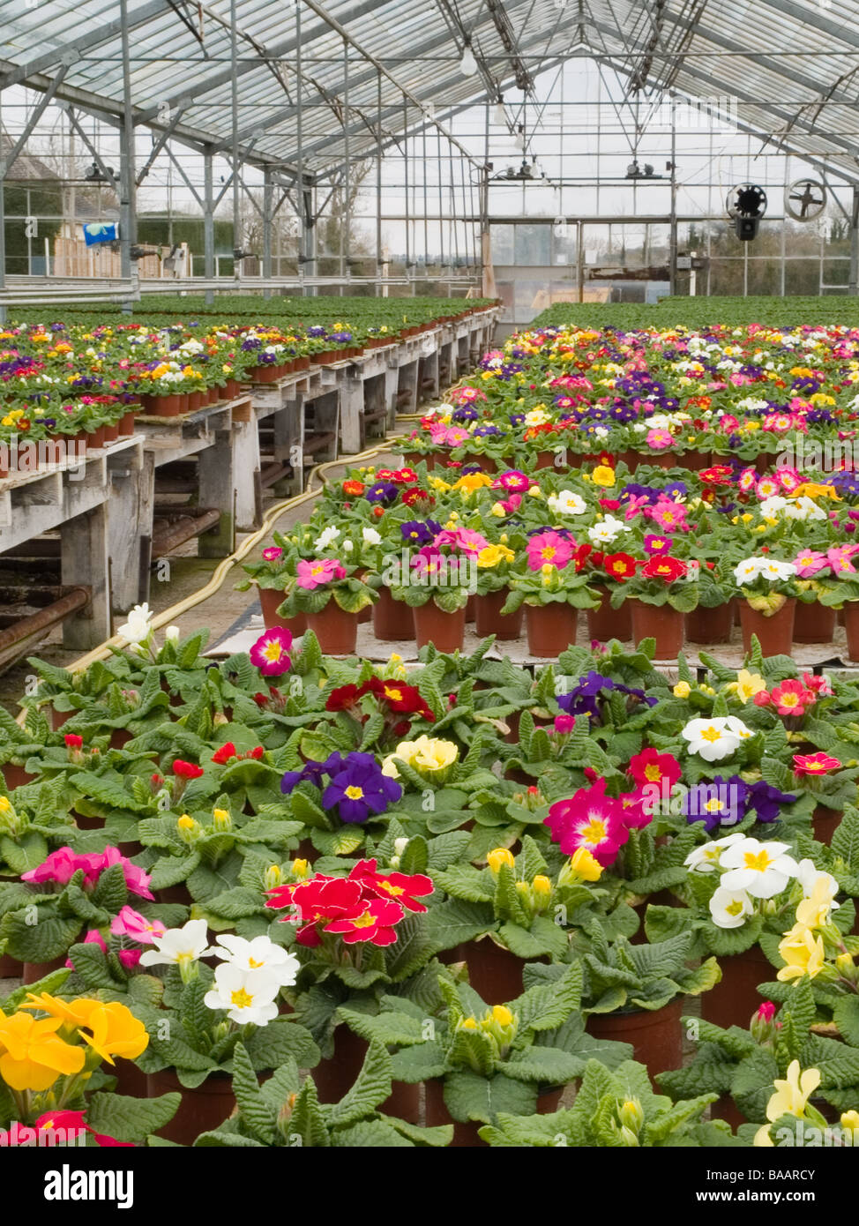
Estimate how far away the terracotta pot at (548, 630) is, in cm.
296.7
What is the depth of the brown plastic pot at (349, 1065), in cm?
151.3
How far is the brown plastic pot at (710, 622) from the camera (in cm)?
309.8
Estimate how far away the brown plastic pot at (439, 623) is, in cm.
300.8
